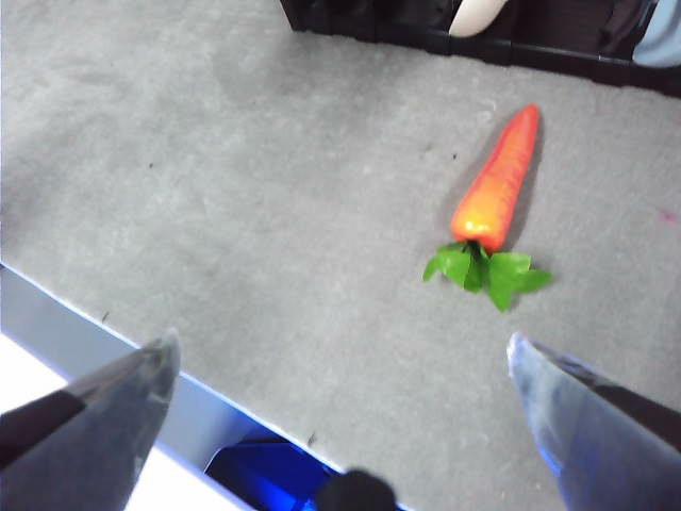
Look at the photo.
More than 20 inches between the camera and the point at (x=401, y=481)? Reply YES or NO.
NO
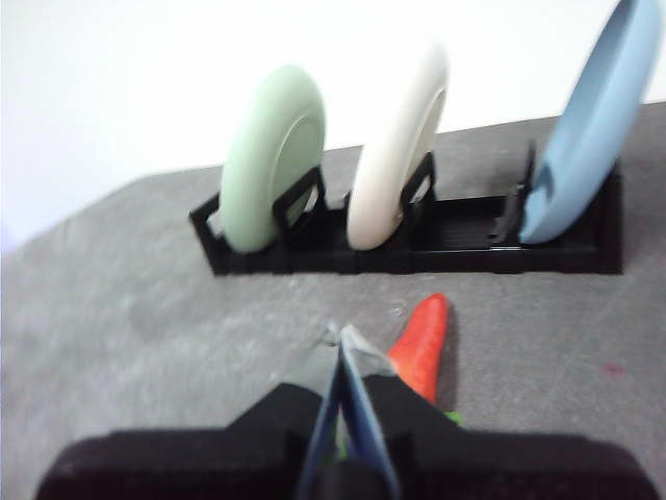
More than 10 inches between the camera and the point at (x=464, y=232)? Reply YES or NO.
YES
